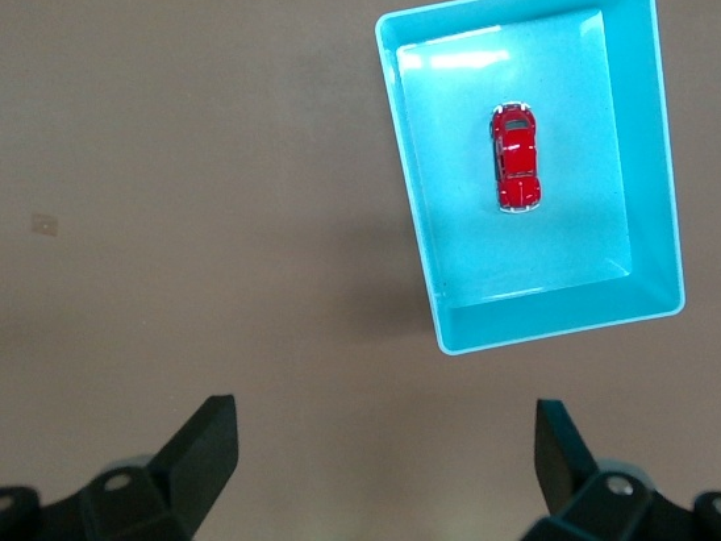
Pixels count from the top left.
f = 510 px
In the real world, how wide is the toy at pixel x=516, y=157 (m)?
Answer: Something like 0.043 metres.
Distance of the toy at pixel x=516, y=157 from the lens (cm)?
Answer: 51.9 centimetres or so.
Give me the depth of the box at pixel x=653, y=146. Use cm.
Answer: Its depth is about 47.5 centimetres.
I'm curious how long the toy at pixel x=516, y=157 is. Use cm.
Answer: Approximately 11.4 centimetres.
